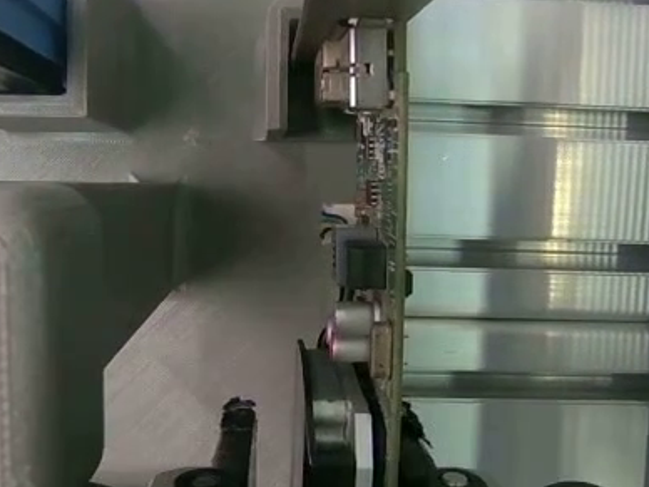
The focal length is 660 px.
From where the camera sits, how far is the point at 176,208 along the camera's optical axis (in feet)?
0.602

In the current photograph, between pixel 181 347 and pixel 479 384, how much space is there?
3.53 inches

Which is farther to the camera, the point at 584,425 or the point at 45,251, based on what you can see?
the point at 584,425

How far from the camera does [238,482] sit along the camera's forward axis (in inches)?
4.14

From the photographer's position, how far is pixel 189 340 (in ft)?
0.619

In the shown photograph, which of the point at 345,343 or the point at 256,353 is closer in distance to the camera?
the point at 345,343

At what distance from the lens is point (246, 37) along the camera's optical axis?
182mm

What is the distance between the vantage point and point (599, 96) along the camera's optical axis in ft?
0.644

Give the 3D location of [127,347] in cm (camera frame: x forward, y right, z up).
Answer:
(18.7, -5.7, -3.0)

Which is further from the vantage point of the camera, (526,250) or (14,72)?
(526,250)

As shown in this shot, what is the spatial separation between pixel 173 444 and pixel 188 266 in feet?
0.171

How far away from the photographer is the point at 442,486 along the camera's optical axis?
108mm

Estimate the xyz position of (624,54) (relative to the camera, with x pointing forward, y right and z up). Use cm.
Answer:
(19.6, 8.8, 5.5)

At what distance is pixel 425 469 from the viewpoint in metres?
0.114

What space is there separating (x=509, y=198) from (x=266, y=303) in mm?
78

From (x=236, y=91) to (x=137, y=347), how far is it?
7.8 centimetres

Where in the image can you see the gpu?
(378, 221)

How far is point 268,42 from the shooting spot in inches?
5.66
